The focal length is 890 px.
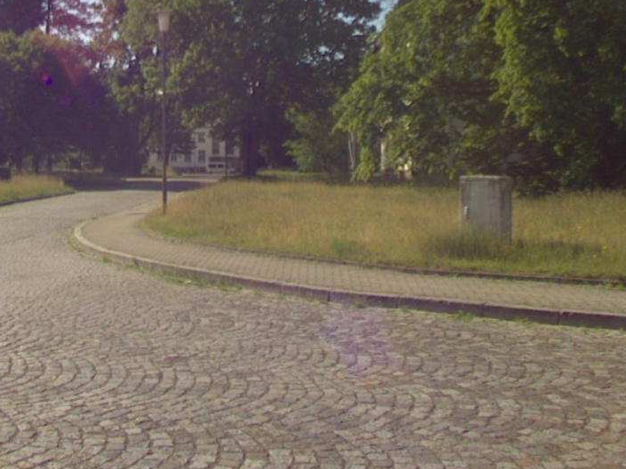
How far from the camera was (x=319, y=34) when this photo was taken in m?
57.7

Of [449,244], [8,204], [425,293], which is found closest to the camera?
[425,293]

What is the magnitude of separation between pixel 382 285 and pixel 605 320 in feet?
9.72

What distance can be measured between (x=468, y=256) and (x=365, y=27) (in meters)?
48.9

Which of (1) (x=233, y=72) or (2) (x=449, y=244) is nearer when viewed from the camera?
(2) (x=449, y=244)

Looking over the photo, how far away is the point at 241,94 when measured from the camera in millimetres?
56052

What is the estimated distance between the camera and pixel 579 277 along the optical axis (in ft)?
37.6

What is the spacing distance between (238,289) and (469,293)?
296 centimetres

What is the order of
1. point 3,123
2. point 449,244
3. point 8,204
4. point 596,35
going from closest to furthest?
point 449,244, point 596,35, point 8,204, point 3,123

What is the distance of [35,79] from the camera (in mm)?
58259

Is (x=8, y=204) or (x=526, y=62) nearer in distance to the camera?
(x=526, y=62)

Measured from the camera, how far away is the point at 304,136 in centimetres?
6483

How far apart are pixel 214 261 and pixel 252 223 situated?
323 cm

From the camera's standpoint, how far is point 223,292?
12.4 metres

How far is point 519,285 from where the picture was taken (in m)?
11.6

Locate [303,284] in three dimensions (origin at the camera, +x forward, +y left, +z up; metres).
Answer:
(12.14, 0.16, -0.64)

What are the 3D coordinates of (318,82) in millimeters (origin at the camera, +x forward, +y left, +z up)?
(53765, -261, 8839)

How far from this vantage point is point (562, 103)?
100ft

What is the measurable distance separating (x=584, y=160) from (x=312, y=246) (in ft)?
47.6

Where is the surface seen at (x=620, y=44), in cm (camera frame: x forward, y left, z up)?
(3052, -945, 594)

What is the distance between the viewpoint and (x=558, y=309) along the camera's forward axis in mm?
10156

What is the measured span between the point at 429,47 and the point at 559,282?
23.4 metres

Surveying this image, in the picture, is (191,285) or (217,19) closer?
(191,285)
